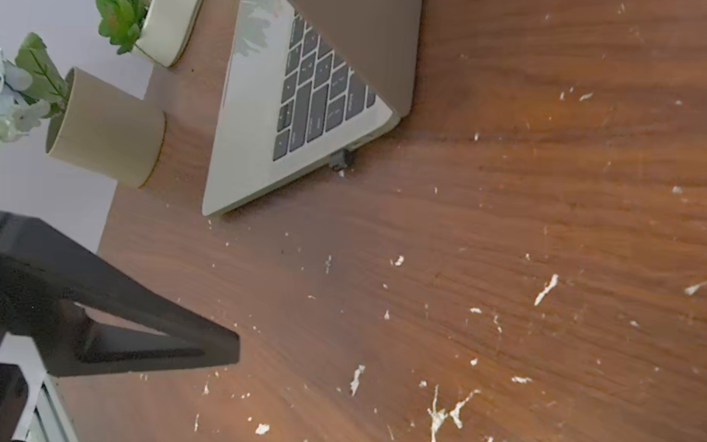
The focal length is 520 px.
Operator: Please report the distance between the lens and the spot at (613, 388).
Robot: 14.6cm
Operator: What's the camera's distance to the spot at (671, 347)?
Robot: 13.6cm
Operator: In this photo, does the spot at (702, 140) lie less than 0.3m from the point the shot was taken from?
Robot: Yes
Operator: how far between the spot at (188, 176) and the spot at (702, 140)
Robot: 43.5cm
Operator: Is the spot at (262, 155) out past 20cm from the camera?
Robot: Yes
